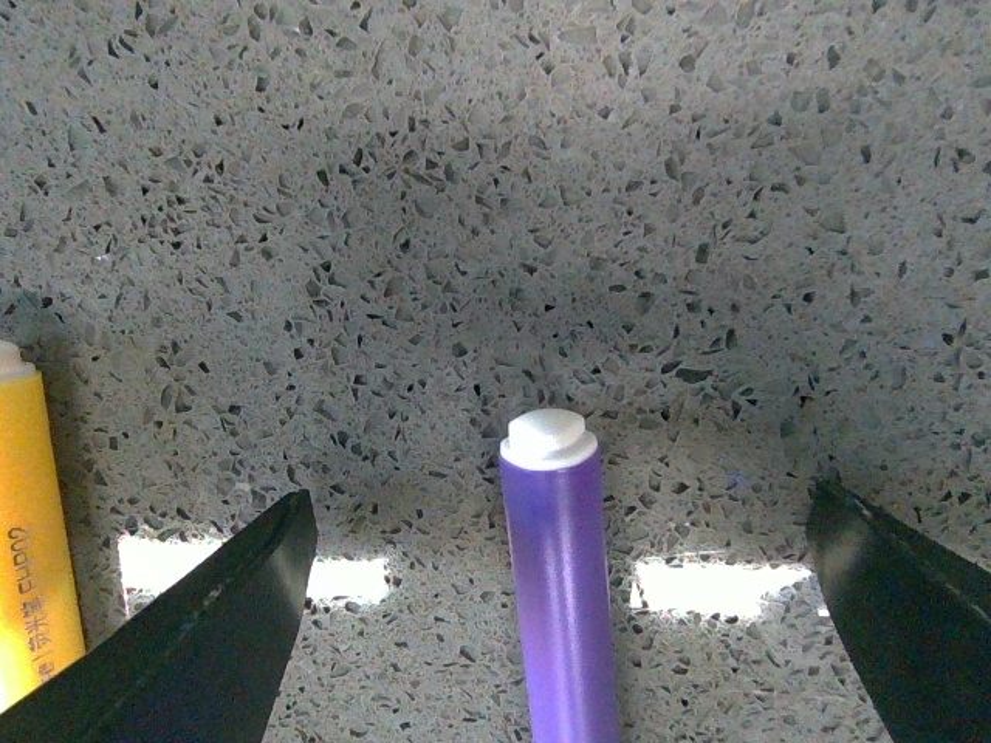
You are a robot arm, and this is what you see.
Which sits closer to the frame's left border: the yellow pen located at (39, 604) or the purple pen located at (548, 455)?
the yellow pen
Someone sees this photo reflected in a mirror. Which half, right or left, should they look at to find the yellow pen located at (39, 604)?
right
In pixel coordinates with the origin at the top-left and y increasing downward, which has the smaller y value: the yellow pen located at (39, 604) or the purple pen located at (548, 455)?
the purple pen
